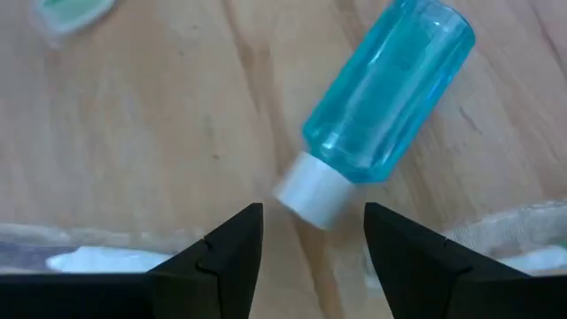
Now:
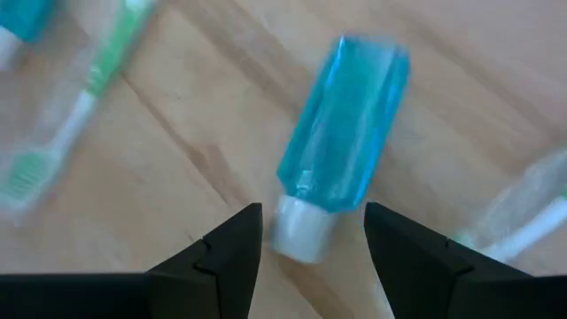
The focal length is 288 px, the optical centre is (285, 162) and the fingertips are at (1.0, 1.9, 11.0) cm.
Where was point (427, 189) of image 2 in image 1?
[458, 179]
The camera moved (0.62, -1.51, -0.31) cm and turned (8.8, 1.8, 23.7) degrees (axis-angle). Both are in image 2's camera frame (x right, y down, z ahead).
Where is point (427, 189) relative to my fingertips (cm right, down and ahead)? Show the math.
Match in image 1: (458, 179)
Lens distortion: small
With the camera's turn undone = (458, 179) rotated by (-8.8, -1.8, -23.7) degrees = (448, 153)
Disparity in y = 153 - 189 = -36 px
Pixels from centre = 153 - 162 = -9 px
Depth = (focal length × move down - pixels from centre × move ahead) / disparity = (288 × (-1.51) - (-9) × (-0.31)) / (-36) = (-434.88 - 2.79) / (-36) = -437.67 / (-36) = 12.2 cm
Right of the camera = (x - centre x) × depth / focal length = (427 - 285) × 12.2 / 288 = 6.0 cm
Down from the camera = (y - centre y) × depth / focal length = (189 - 162) × 12.2 / 288 = 1.1 cm
Offset = (right, down, depth) - fingertips = (6.0, 1.1, 12.2) - (1.0, 1.9, 11.0) = (5.0, -0.8, 1.2) cm
Is that point where the fingertips would close? no
